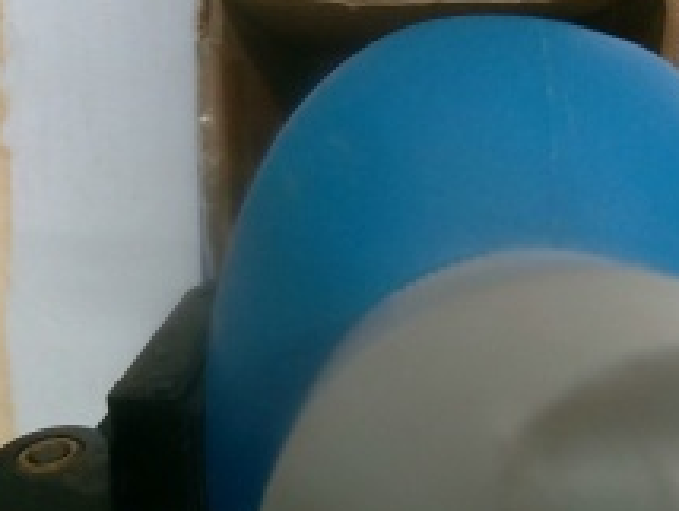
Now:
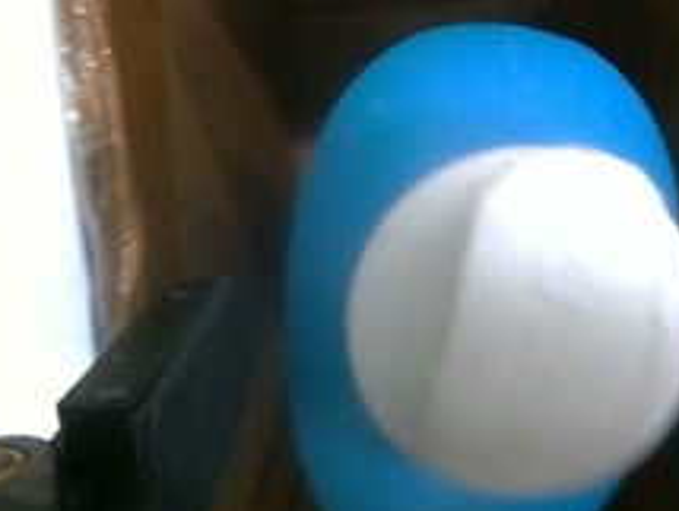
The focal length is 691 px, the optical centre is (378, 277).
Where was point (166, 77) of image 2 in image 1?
[247, 143]
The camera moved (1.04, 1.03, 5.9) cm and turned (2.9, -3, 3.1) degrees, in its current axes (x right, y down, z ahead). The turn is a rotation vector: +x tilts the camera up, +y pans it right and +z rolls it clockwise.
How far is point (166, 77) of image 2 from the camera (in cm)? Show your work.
Same point in image 1: (247, 143)
Lens distortion: small
Without the rotation = (247, 143) rotated by (-2.9, 3, -3.1) degrees = (279, 186)
Shift in x = 279 - 166 = 113 px
Pixels from centre = 279 - 378 = -99 px
Depth = (focal length · move right - pixels from centre · move ahead) / shift = (691 · 1.04 - (-99) · 5.9) / 113 = (718.64 - (-584.1)) / 113 = 1302.74 / 113 = 11.5 cm
